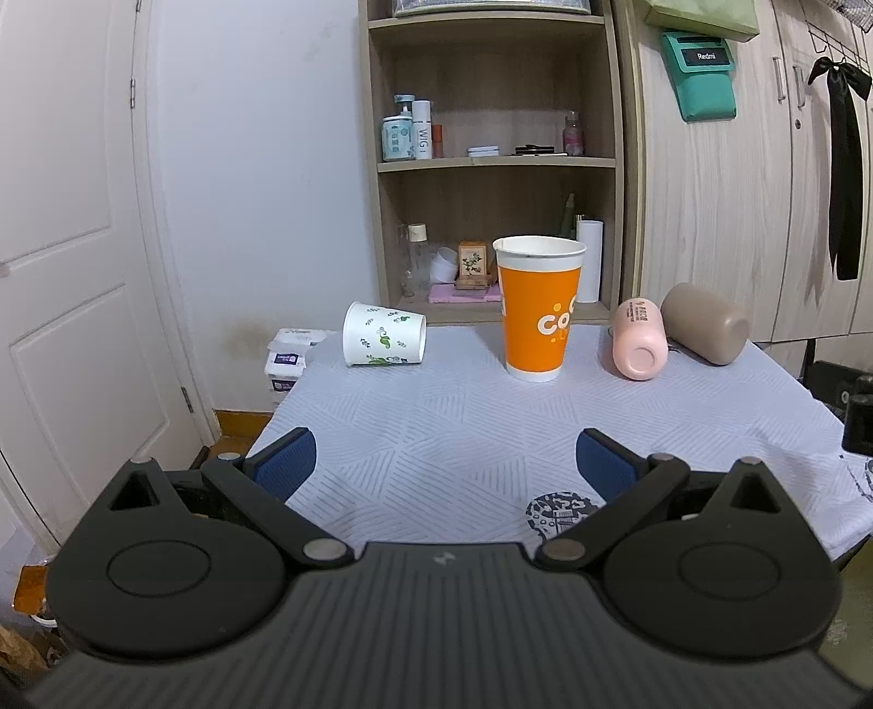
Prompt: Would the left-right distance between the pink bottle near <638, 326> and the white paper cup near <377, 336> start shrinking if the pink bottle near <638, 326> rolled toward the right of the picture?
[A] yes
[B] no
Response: [B] no

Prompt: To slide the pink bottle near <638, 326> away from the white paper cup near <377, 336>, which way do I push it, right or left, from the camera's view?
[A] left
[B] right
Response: [B] right

